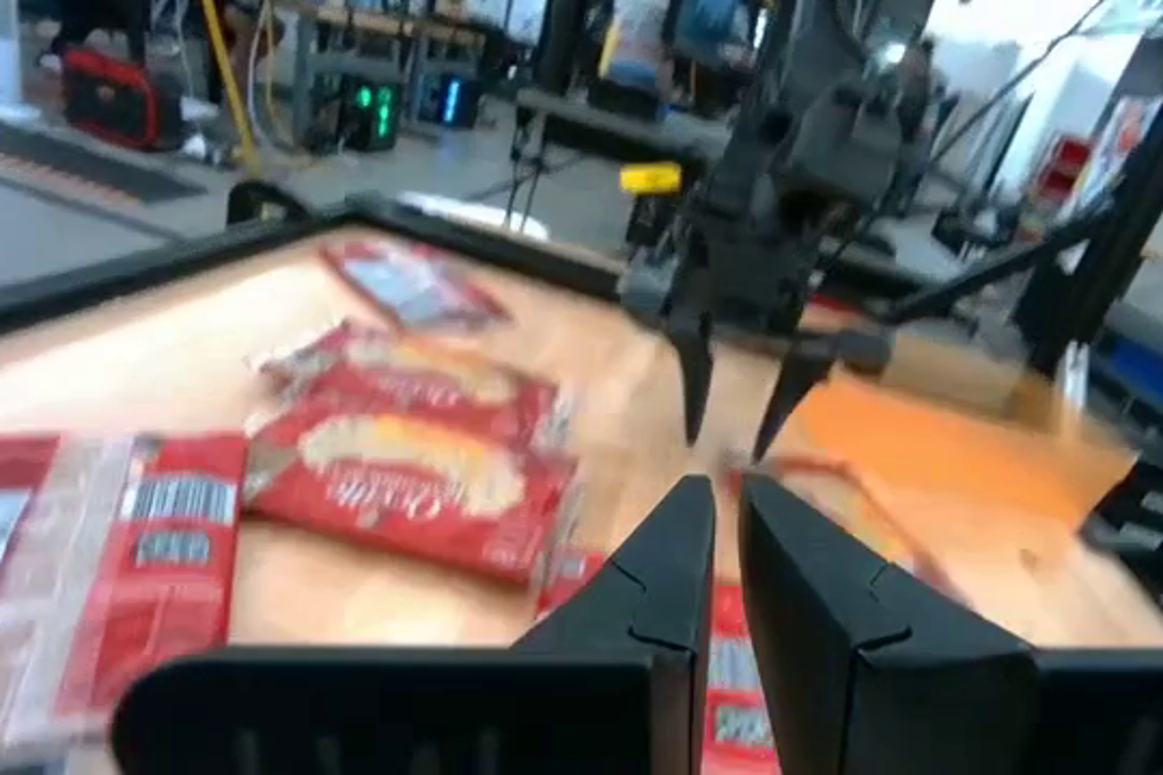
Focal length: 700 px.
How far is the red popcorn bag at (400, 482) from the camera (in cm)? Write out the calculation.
True size ≈ 15.8 cm
Endpoints: (253, 446), (565, 524)
Size in the image = √((565 - 253)² + (524 - 446)²) = 322 px
Depth = focal length · true size / size in the image = 700 · 15.8 / 322 = 34.3 cm
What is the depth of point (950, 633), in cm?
6.0
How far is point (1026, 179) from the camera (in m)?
4.513
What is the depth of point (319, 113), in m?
4.127
